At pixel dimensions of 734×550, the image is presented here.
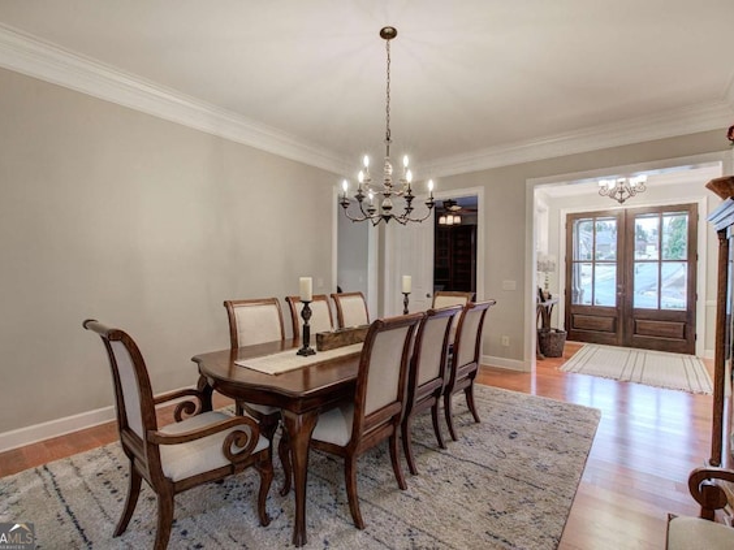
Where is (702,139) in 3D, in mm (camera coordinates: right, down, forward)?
(3163, -1277, 3423)

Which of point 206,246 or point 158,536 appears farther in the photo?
point 206,246

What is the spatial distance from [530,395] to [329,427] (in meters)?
2.55

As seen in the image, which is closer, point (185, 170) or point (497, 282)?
point (185, 170)

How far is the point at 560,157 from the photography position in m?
4.21

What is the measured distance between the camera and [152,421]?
145cm

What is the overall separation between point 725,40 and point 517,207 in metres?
2.30

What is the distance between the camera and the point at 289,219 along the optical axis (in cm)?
434

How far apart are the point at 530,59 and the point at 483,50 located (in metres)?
0.38

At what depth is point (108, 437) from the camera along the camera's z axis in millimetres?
2692

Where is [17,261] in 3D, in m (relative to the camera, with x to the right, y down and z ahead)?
(-2.37, -0.09, 2.50)

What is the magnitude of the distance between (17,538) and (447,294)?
3168 millimetres

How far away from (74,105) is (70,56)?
0.33m

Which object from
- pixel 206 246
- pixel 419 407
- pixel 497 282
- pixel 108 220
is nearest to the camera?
pixel 419 407

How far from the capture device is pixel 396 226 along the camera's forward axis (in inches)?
226

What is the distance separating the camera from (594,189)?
6030 mm

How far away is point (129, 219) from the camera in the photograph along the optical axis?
3.02 meters

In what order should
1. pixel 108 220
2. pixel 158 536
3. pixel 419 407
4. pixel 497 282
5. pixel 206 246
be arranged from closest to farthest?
pixel 158 536 → pixel 419 407 → pixel 108 220 → pixel 206 246 → pixel 497 282

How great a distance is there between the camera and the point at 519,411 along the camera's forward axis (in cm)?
321

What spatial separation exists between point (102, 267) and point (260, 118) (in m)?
2.03

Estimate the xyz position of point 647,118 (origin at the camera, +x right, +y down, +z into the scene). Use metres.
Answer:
(2.77, -1.54, 3.59)

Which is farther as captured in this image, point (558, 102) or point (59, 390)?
point (558, 102)

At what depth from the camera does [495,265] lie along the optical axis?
4.72 m
